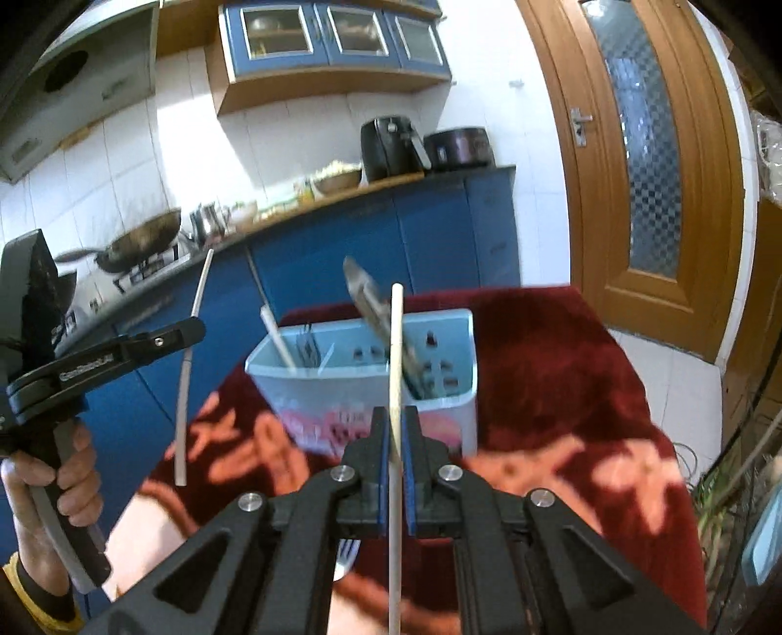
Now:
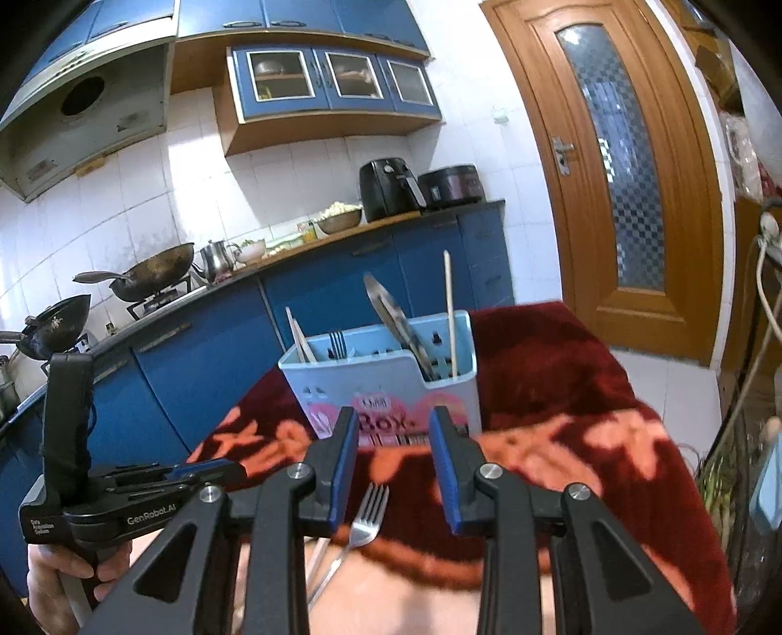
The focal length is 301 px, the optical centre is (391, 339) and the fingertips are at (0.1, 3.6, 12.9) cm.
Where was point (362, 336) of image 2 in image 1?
[342, 333]
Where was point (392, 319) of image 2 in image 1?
[376, 315]
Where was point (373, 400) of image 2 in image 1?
[351, 415]
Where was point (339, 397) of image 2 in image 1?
[312, 408]
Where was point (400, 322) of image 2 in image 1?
[386, 318]
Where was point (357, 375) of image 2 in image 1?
[331, 389]
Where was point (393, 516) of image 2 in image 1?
[369, 551]
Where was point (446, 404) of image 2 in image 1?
[437, 423]
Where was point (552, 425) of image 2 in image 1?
[557, 452]
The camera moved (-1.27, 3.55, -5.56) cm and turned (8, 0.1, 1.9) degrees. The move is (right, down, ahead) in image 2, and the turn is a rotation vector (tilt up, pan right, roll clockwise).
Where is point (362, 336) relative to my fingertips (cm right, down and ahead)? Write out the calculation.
Same point in image 1: (342, 333)
Lens distortion: small
With the camera's turn undone = (342, 333) rotated by (-8, -0.1, -1.9) degrees = (342, 377)
Shift in y = 377 - 336 = 41 px
Pixels from centre = 377 - 339 = 38 px
Depth = (focal length · move down - pixels from centre · move ahead) / shift = (301 · 3.55 - 38 · (-5.56)) / 41 = (1068.55 - (-211.28)) / 41 = 1279.83 / 41 = 31.2 cm
Right of the camera = (x - centre x) · depth / focal length = (362 - 391) · 31.2 / 301 = -3.0 cm
Down from the camera = (y - centre y) · depth / focal length = (336 - 339) · 31.2 / 301 = -0.3 cm
Offset = (right, down, depth) - fingertips = (-3.0, -0.3, 31.2) - (0.1, 3.6, 12.9) = (-3.1, -3.9, 18.3) cm
Is that point where the fingertips would close? no
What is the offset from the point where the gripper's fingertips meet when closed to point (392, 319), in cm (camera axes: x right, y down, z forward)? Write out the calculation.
Same point in image 1: (376, 315)
Lens distortion: small
With the camera's turn undone = (376, 315) rotated by (-8, -0.1, -1.9) degrees = (375, 358)
Shift in y = 358 - 319 = 39 px
Pixels from centre = 358 - 339 = 19 px
Depth = (focal length · move down - pixels from centre · move ahead) / shift = (301 · 3.55 - 19 · (-5.56)) / 39 = (1068.55 - (-105.64)) / 39 = 1174.19 / 39 = 30.1 cm
Right of the camera = (x - centre x) · depth / focal length = (392 - 391) · 30.1 / 301 = 0.1 cm
Down from the camera = (y - centre y) · depth / focal length = (319 - 339) · 30.1 / 301 = -2.0 cm
Offset = (right, down, depth) - fingertips = (0.1, -2.0, 30.1) - (0.1, 3.6, 12.9) = (0.0, -5.6, 17.2) cm
Is that point where the fingertips would close? no
